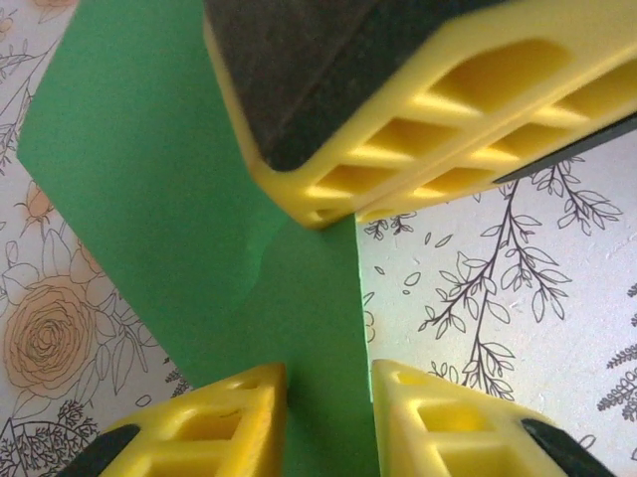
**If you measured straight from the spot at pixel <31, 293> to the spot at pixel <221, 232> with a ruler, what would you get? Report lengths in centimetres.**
8.5cm

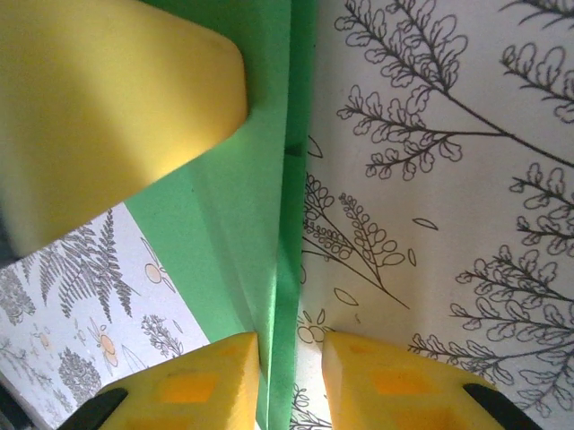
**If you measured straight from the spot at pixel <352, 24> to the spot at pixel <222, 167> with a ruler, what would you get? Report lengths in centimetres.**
4.4cm

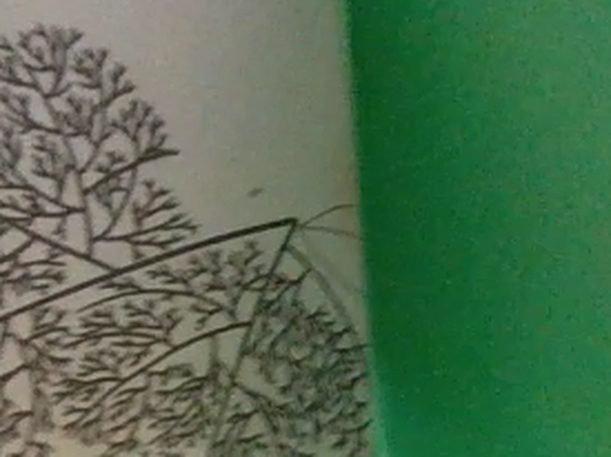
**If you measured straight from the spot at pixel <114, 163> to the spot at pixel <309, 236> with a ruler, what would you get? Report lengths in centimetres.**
2.7cm

